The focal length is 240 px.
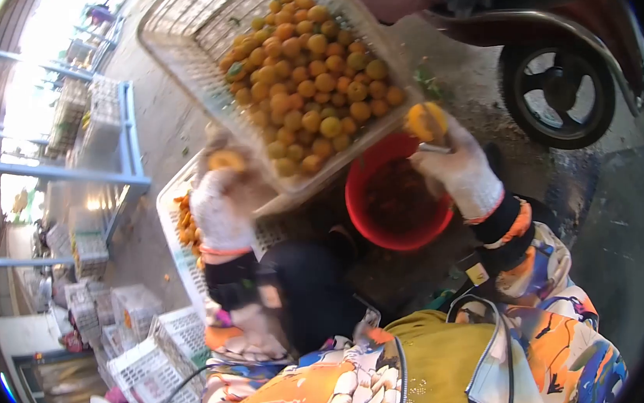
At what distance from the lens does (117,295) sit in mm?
1006

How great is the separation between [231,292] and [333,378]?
15.7 cm

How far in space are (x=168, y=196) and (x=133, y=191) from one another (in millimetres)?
786

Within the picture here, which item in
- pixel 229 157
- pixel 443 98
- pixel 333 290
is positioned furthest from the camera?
pixel 443 98

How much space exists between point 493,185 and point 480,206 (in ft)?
0.093

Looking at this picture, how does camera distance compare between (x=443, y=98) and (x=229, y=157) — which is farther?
(x=443, y=98)

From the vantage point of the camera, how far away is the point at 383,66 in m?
0.430

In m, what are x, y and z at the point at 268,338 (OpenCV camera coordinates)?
(-0.070, 0.187, 0.279)

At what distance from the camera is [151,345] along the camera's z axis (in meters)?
0.561

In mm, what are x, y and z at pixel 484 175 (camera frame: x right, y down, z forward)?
(170, -24, 206)

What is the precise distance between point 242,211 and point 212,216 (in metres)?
0.049

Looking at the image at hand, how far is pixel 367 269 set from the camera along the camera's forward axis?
2.485ft

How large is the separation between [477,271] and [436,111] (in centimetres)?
19.3

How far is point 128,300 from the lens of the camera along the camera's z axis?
1017 mm

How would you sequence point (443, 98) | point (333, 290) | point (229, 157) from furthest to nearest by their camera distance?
1. point (443, 98)
2. point (333, 290)
3. point (229, 157)

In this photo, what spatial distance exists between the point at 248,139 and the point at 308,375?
1.448ft

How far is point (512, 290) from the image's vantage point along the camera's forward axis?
20.4cm

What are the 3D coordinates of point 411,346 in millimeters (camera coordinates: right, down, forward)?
(107, 172, 230)

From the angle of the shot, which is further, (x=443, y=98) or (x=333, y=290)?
(x=443, y=98)

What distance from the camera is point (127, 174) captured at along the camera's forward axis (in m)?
1.121

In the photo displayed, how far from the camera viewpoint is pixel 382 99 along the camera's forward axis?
1.532 ft

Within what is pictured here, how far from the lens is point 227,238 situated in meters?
0.251
